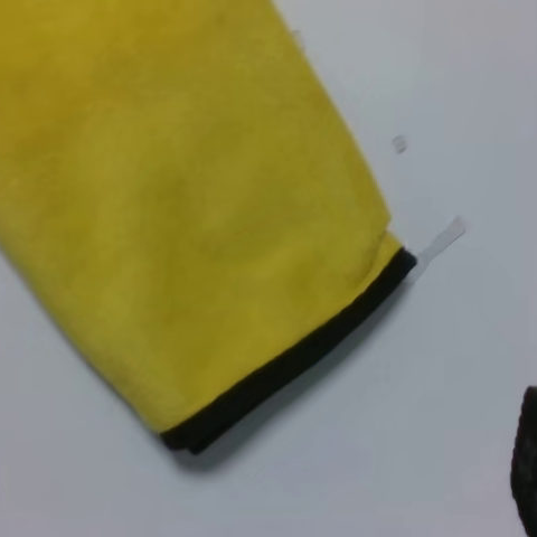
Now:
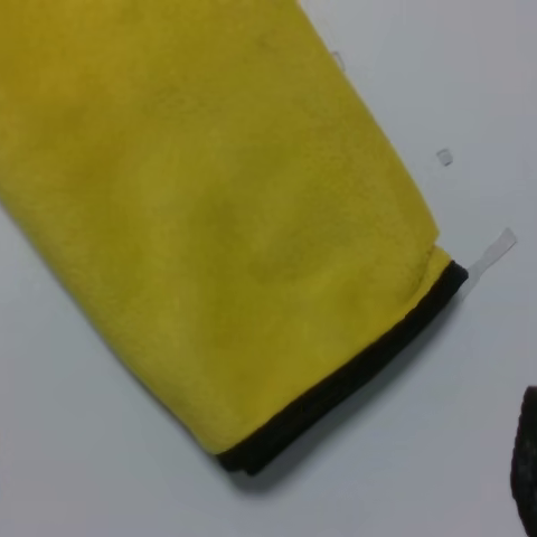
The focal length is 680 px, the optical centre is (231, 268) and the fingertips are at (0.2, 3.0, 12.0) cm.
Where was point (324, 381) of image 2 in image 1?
[272, 361]
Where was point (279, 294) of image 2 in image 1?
[228, 274]
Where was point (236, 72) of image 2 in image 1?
[194, 48]
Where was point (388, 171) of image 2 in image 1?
[344, 154]
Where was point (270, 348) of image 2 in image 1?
[218, 328]
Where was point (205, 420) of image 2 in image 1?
[149, 398]
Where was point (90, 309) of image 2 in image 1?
[34, 283]
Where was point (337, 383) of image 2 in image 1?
[284, 364]
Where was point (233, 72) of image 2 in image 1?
[191, 48]
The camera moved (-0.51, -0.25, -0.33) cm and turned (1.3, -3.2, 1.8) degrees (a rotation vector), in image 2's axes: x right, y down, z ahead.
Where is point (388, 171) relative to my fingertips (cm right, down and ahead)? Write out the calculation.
Same point in image 1: (344, 154)
Lens distortion: small
Corrected for the turn = (344, 154) rotated by (-1.3, 3.2, -1.8) degrees = (380, 165)
Parallax in x = 380 - 388 = -8 px, too small to triangulate
Depth by eye ≈ 29.5 cm
Right of the camera = (x - centre x) * depth / focal length = (388 - 231) * 29.5 / 680 = 6.8 cm
Down from the camera = (y - centre y) * depth / focal length = (171 - 268) * 29.5 / 680 = -4.2 cm
From the fingertips = (right, down, depth) - fingertips = (6.8, -4.2, 29.5) - (0.2, 3.0, 12.0) = (6.6, -7.2, 17.5) cm
Between the fingers? no
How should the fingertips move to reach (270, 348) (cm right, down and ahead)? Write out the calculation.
Same point in image 1: (218, 328)
Lens distortion: small
Corrected for the turn = (218, 328) rotated by (-1.3, 3.2, -1.8) degrees = (258, 343)
Parallax in x = 258 - 270 = -12 px
Pixels from centre = 258 - 231 = 27 px
Depth = (focal length * move right - pixels from centre * move ahead) / parallax = (680 * (-0.51) - 27 * (-0.33)) / (-12) = (-346.8 - (-8.91)) / (-12) = -337.89 / (-12) = 28.2 cm
Right of the camera = (x - centre x) * depth / focal length = (270 - 231) * 28.2 / 680 = 1.6 cm
Down from the camera = (y - centre y) * depth / focal length = (348 - 268) * 28.2 / 680 = 3.3 cm
From the fingertips = (right, down, depth) - fingertips = (1.6, 3.3, 28.2) - (0.2, 3.0, 12.0) = (1.4, 0.3, 16.2) cm
Between the fingers? no
